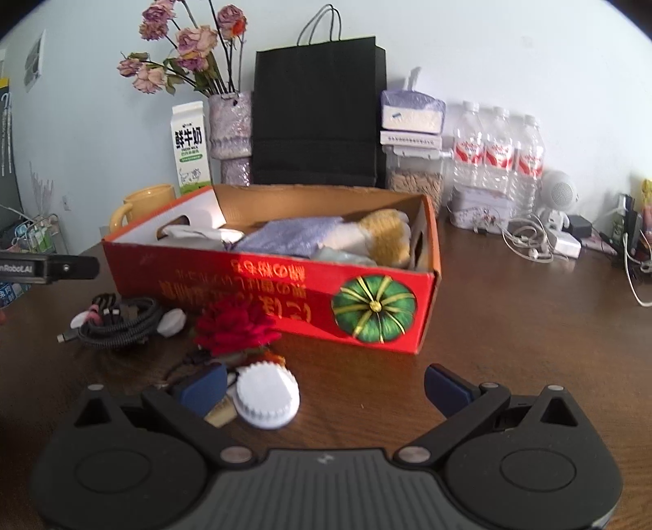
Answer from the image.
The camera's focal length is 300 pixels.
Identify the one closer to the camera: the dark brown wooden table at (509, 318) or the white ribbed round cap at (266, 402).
the white ribbed round cap

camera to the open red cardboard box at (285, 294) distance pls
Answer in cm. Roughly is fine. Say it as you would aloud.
twenty-two centimetres

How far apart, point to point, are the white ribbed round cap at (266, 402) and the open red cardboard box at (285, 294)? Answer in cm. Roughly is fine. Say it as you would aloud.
eight centimetres

